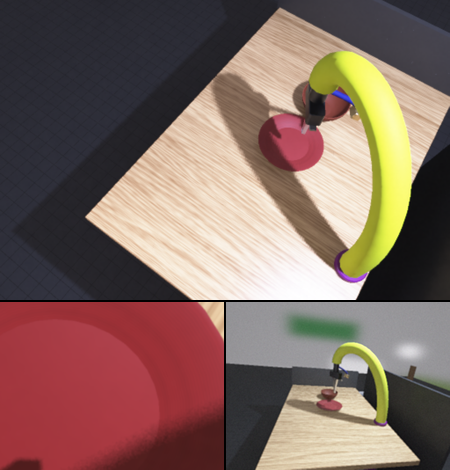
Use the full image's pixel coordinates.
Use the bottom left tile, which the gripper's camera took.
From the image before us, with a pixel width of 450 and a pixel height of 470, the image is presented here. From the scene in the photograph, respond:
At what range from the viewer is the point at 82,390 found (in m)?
0.262

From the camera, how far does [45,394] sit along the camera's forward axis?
0.864ft

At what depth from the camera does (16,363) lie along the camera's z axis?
25.7 cm

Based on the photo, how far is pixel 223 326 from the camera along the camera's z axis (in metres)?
0.251

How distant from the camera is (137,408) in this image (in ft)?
0.871

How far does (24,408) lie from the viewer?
10.50 inches
